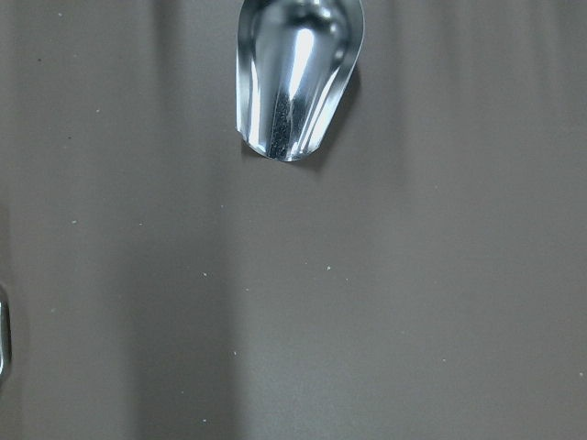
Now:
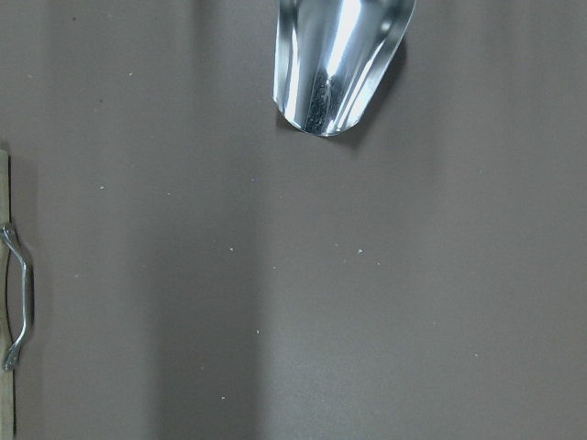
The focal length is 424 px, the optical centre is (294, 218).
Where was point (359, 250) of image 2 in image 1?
[328, 267]
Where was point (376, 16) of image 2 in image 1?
[329, 46]
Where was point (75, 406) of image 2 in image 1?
out of view
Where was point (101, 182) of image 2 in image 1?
[73, 217]
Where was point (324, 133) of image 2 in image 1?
[287, 158]
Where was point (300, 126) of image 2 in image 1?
[264, 153]
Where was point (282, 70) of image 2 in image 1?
[244, 100]
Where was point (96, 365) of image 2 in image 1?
[77, 397]
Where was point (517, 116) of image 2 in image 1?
[467, 133]
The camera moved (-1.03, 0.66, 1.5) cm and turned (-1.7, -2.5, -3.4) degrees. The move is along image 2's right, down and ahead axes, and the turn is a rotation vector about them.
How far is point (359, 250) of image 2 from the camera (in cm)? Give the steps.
Same point in image 1: (328, 267)
Lens distortion: small
With the camera's turn undone = (328, 267) rotated by (1.7, 2.5, 3.4) degrees = (344, 257)
Shift in x = 344 - 359 = -15 px
Pixels from centre = 344 - 294 = 50 px
Depth = (focal length * move right - pixels from centre * move ahead) / shift = (424 * (-1.03) - 50 * 1.5) / (-15) = (-436.72 - 75) / (-15) = -511.72 / (-15) = 34.1 cm
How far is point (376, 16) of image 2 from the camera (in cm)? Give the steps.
Same point in image 1: (329, 46)
Lens distortion: small
With the camera's turn undone = (329, 46) rotated by (1.7, 2.5, 3.4) degrees = (359, 33)
Shift in x = 359 - 376 = -17 px
Pixels from centre = 359 - 294 = 65 px
Depth = (focal length * move right - pixels from centre * move ahead) / shift = (424 * (-1.03) - 65 * 1.5) / (-17) = (-436.72 - 97.5) / (-17) = -534.22 / (-17) = 31.4 cm
